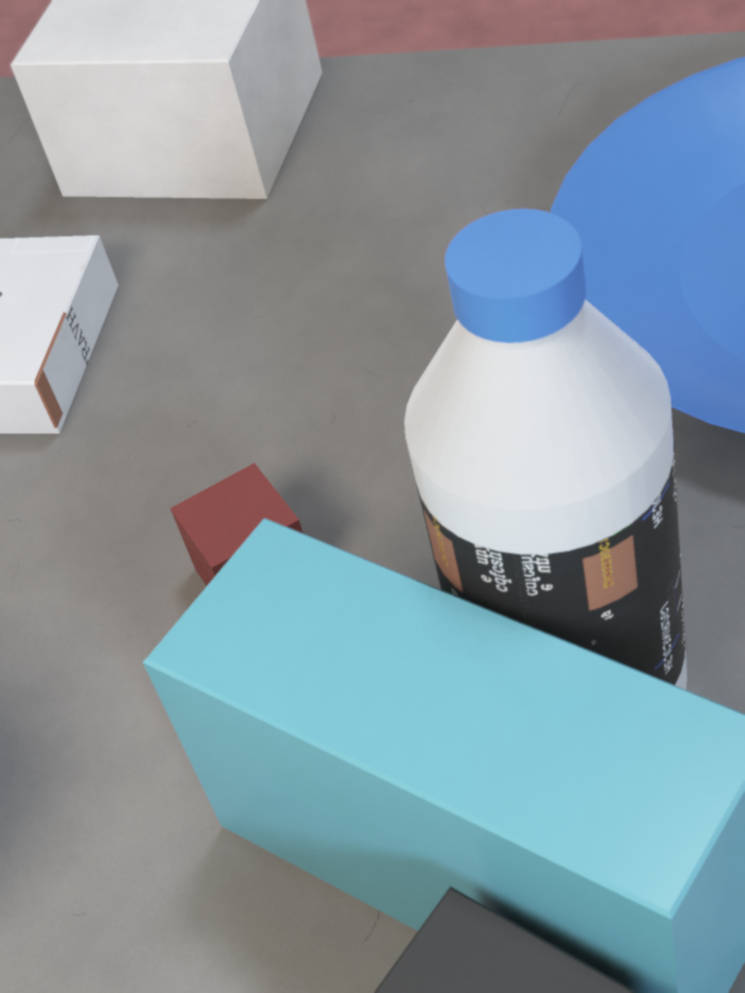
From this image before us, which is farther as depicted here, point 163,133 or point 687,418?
point 163,133

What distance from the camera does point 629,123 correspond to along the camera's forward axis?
0.605 m

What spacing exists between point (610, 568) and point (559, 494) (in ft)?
0.104

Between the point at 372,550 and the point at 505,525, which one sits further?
the point at 372,550

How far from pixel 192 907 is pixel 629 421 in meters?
0.185

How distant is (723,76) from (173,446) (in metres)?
0.254

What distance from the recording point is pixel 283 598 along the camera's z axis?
15.91 inches

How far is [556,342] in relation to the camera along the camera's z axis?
35.8 cm

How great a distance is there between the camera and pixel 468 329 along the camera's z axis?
358mm

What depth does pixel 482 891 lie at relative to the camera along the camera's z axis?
1.244 ft

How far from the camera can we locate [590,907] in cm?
35.0

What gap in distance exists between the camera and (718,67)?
617mm

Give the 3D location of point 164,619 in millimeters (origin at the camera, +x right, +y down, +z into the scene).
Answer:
(-66, 39, 514)

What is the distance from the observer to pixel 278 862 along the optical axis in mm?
448

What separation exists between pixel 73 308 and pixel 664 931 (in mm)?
345

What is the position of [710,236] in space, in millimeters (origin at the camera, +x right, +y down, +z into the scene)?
(122, -94, 583)

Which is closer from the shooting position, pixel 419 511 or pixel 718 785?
pixel 718 785
